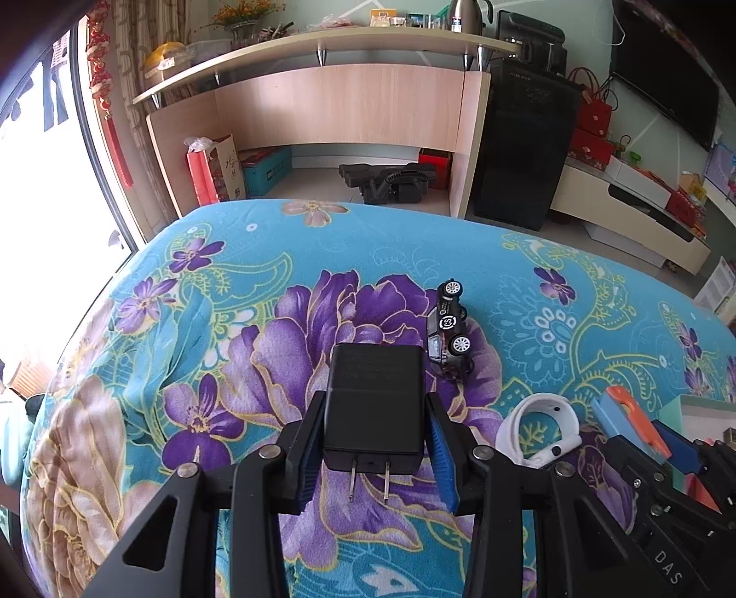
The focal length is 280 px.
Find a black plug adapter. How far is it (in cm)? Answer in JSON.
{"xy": [374, 412], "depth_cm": 10.1}
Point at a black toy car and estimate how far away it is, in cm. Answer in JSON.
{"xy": [448, 341], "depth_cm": 16.6}
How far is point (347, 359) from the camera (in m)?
0.12
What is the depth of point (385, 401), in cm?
10.3
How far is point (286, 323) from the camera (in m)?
0.20
